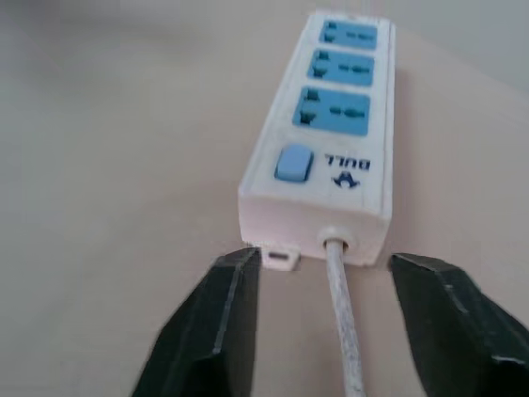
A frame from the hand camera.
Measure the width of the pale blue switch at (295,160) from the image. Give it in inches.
0.6
